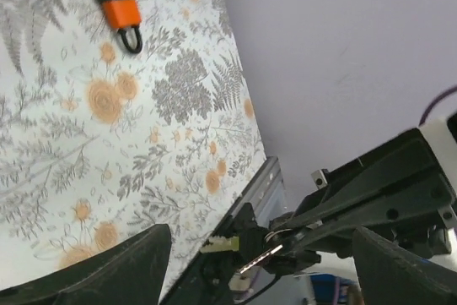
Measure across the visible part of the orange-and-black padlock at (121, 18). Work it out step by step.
Actual size ≈ 3.9 cm
Edges: (107, 22), (140, 14)
Size in the image = sqrt((140 - 107)^2 + (22 - 14)^2) = 34 px
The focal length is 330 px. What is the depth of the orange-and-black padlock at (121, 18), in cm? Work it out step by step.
Distance = focal length * actual size / size in the image = 330 * 3.9 / 34 = 37.9 cm
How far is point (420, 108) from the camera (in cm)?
63.4
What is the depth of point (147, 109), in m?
0.406
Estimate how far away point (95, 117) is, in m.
0.337
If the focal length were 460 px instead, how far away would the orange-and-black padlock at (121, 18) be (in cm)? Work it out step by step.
Distance = focal length * actual size / size in the image = 460 * 3.9 / 34 = 52.8 cm
